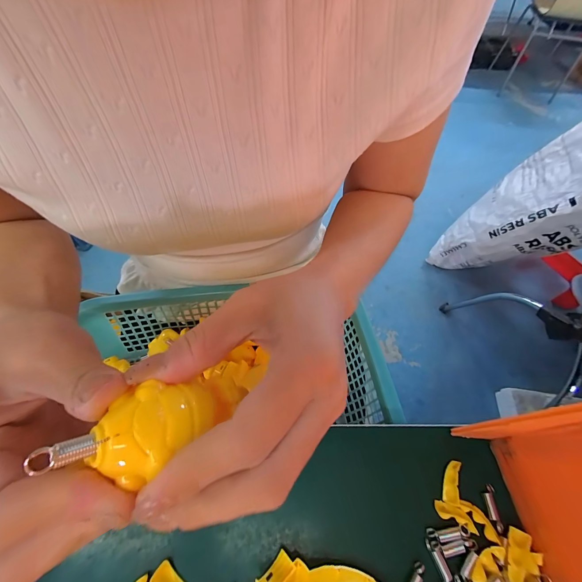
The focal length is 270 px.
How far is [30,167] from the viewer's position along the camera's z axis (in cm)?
14.1

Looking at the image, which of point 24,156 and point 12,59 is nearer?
point 12,59

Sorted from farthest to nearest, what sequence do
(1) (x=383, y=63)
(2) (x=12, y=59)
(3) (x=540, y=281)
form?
1. (3) (x=540, y=281)
2. (1) (x=383, y=63)
3. (2) (x=12, y=59)

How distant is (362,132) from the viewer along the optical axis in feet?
0.499

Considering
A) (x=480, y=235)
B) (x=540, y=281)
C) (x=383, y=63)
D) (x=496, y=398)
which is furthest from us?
(x=540, y=281)

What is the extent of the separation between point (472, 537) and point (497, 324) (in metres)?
1.202

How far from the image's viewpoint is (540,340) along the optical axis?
1.066 metres

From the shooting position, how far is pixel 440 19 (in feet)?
0.407

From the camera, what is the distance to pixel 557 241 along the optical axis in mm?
888

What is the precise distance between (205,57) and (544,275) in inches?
61.31

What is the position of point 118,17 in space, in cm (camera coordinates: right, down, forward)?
(-6.4, -10.2, 10.2)

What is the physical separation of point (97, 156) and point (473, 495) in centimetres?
33.3

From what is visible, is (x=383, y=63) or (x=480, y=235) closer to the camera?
(x=383, y=63)

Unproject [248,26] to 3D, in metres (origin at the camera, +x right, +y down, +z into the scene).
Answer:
(-0.018, -0.111, 0.115)

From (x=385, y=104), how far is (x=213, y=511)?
0.194 m

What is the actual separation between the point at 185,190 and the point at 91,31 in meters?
0.071

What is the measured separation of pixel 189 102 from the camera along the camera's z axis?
0.426ft

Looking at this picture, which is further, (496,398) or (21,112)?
(496,398)

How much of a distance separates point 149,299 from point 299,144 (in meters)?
0.261

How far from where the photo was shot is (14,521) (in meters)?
0.089

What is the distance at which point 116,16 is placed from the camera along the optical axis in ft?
0.335

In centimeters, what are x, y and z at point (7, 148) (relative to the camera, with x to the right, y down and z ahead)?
(-13.9, -7.0, 13.5)

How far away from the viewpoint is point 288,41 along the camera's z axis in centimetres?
12.3
